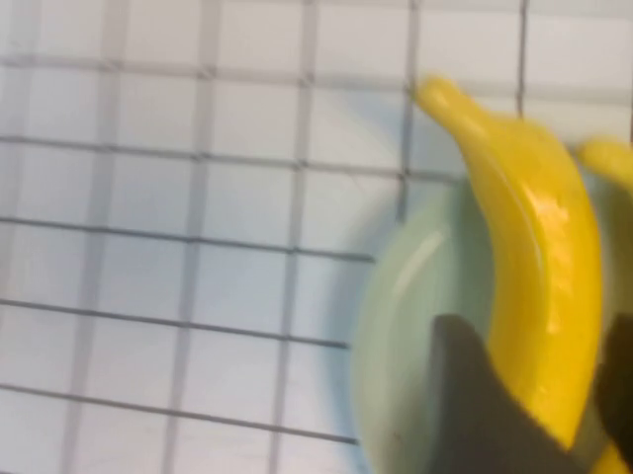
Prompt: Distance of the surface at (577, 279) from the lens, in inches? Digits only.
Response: 9.3

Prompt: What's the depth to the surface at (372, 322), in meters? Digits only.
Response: 0.277

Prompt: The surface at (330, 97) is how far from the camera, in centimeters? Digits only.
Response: 31.2

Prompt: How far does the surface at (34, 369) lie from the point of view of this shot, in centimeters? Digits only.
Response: 31.2

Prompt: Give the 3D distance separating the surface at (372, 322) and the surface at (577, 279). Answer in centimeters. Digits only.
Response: 8.9

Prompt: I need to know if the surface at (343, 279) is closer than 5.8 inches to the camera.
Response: No

